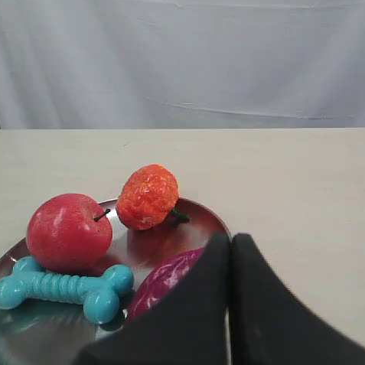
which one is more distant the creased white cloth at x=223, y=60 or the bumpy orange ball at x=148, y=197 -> creased white cloth
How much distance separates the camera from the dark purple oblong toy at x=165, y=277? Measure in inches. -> 13.4
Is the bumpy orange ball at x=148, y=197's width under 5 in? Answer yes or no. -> yes
